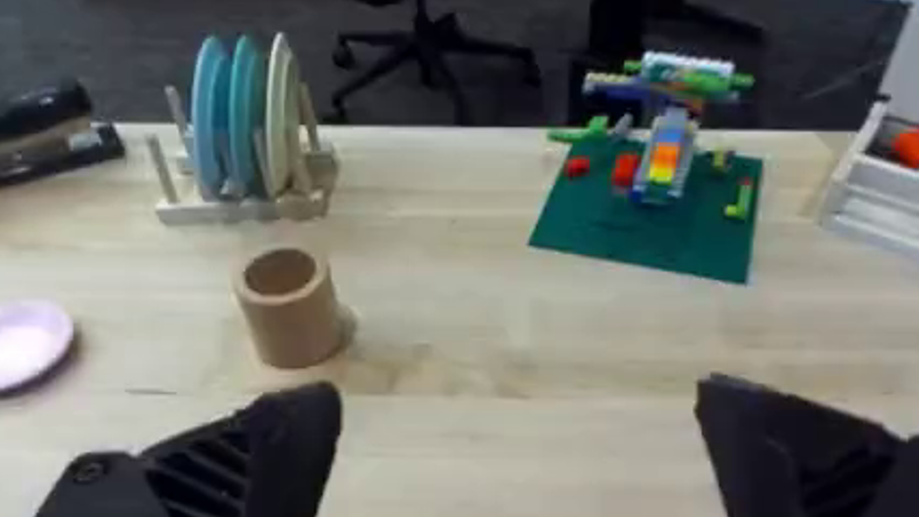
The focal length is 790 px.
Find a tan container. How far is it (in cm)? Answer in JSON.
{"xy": [283, 304], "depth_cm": 46.3}
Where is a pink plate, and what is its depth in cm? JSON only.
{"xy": [7, 347], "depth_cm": 51.1}
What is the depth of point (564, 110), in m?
2.351
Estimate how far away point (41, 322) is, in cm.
52.3
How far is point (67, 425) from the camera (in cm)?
47.2
